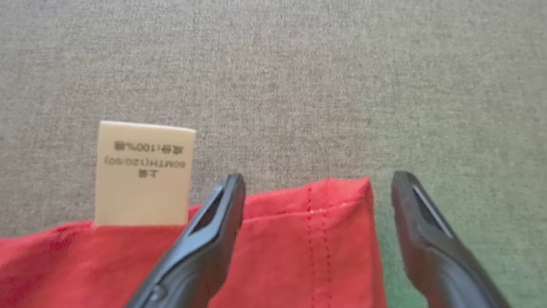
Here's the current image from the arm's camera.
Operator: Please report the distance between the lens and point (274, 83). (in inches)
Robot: Approximately 6 in.
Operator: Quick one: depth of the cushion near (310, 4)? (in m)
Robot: Around 0.16 m.
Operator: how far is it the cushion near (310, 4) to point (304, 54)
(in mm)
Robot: Straight line: 26 mm.
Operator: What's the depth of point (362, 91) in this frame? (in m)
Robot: Looks like 0.14 m.
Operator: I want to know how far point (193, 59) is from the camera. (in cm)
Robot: The camera is 15 cm from point (193, 59).
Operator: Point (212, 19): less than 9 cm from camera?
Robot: no
